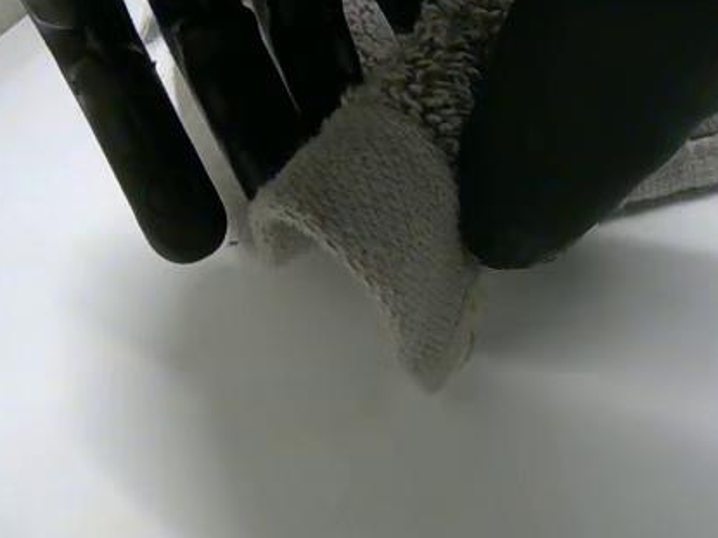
Input: Give me the depth of the surface at (32, 320). Answer in inches. Reply in plain English.
Output: The z-distance from the camera to the surface at (32, 320) is 7.8 inches.
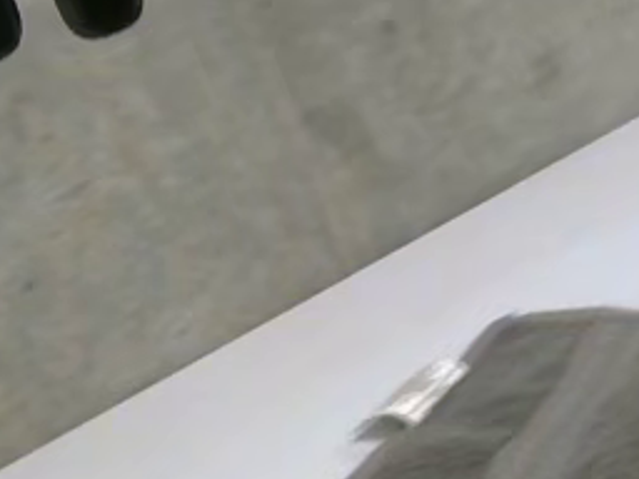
Input: Give me the depth of the surface at (190, 28). Answer in inches. Reply in plain English.
Output: The z-distance from the camera to the surface at (190, 28) is 26.4 inches.
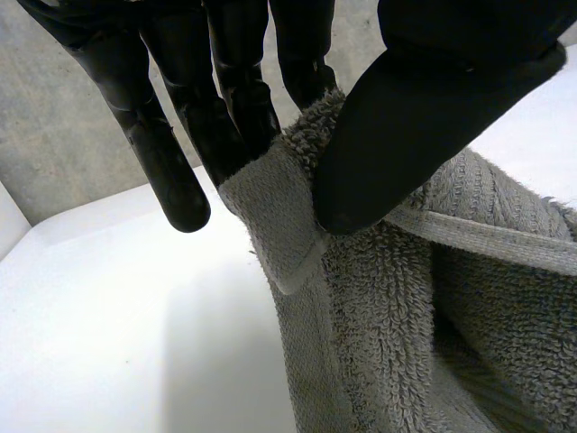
Input: Give me the depth of the surface at (207, 306). Answer in inches. Reply in plain English.
Output: The z-distance from the camera to the surface at (207, 306) is 10.6 inches.
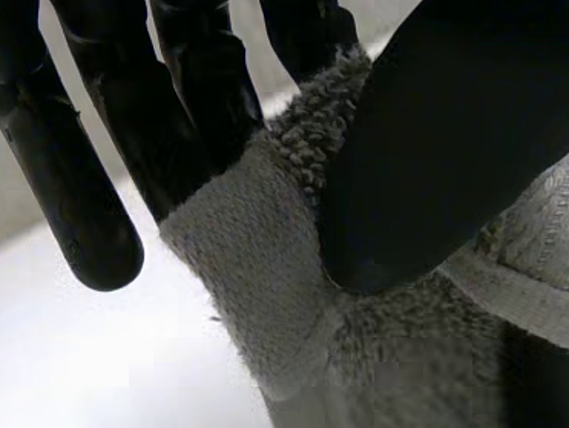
Input: Give me the depth of the surface at (6, 402). Answer in inches. Reply in plain English.
Output: The z-distance from the camera to the surface at (6, 402) is 15.2 inches.
